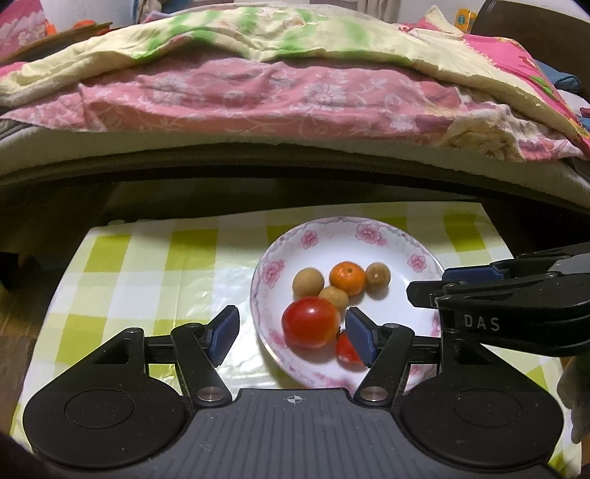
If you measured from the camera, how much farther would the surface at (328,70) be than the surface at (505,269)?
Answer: About 9.9 centimeters.
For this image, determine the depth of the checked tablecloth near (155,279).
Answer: About 25.9 centimeters.
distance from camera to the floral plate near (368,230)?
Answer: About 28.1 centimeters.
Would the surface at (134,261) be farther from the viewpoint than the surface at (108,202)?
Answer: No.
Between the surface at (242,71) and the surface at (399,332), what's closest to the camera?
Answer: The surface at (399,332).
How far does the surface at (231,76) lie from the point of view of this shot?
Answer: About 23.0 centimeters.
